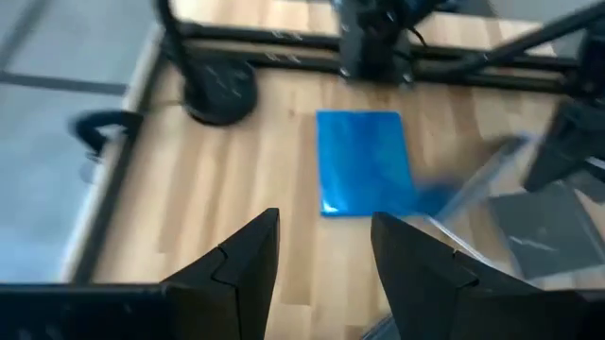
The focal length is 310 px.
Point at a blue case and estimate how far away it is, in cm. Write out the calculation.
Pixel: (364, 161)
Edges: (317, 164), (409, 160)
Size in pixels = sqrt((409 - 317)^2 + (164 - 160)^2) = 92 px
True size ≈ 14.0 cm
Distance = focal length * true size / size in pixels = 310 * 14.0 / 92 = 47.2 cm
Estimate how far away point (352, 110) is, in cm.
51.2
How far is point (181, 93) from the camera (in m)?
0.47
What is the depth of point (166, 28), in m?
0.37
